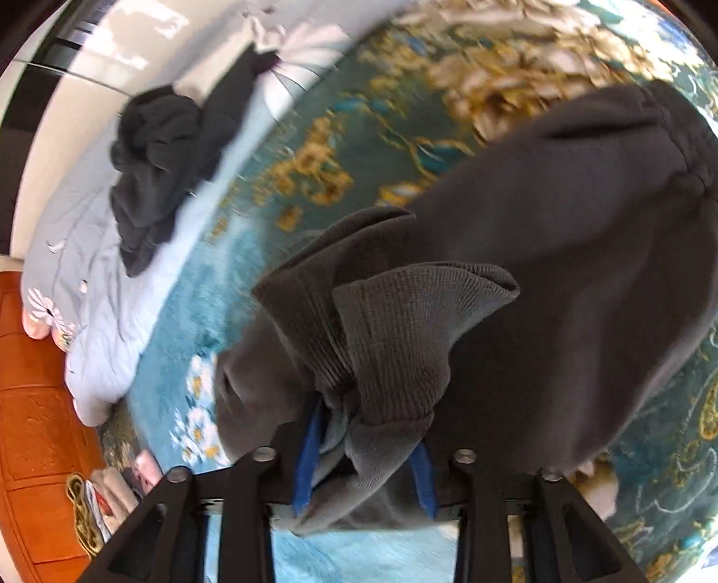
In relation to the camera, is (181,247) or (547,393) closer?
(547,393)

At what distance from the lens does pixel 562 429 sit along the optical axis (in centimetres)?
12.4

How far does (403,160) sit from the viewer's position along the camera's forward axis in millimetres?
244

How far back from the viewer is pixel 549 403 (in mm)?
132

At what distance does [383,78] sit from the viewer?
26.5 cm

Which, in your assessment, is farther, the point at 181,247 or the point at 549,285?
the point at 181,247

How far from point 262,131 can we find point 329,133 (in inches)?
3.83

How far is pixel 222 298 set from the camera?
13.03 inches

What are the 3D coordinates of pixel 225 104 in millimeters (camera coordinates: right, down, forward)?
(-149, -217, 259)

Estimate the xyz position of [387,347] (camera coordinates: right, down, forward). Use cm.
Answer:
(1.0, 1.9, 9.8)

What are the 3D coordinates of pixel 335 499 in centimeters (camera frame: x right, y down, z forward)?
(-1.0, 8.2, 9.5)

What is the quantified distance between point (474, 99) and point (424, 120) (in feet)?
0.182

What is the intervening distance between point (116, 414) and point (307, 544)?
643 millimetres

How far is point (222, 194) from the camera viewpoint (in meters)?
0.339

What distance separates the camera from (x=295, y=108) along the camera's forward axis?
313mm

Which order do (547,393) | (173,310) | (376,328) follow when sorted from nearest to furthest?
1. (376,328)
2. (547,393)
3. (173,310)

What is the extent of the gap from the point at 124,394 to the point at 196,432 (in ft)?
1.107

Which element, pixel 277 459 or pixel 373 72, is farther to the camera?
pixel 373 72

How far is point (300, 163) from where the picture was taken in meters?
0.298

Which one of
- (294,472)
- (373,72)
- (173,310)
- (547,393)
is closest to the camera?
(294,472)

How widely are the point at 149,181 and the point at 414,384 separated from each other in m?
0.396

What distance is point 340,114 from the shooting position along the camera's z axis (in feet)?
0.928

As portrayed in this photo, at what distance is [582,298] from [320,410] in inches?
6.41
